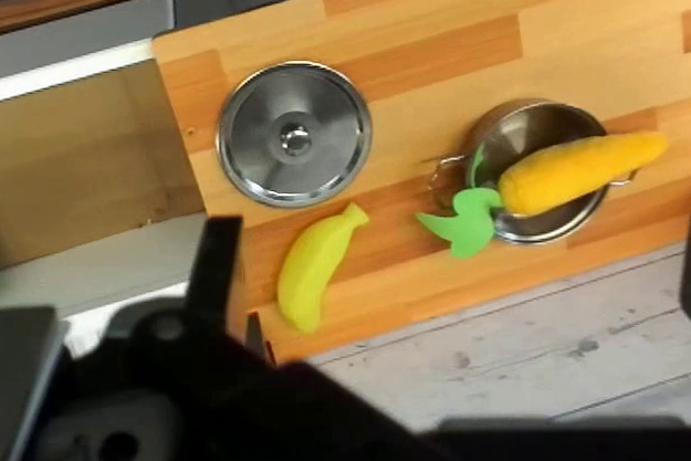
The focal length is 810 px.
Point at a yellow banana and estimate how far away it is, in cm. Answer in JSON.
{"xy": [316, 272], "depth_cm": 52.8}
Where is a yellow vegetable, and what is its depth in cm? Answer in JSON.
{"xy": [578, 170], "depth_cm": 49.7}
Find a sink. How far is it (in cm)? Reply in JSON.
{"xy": [67, 164], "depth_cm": 59.4}
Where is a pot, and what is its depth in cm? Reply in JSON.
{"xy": [523, 134], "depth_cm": 52.6}
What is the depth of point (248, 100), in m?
0.49
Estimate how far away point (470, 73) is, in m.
0.52
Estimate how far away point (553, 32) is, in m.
0.52
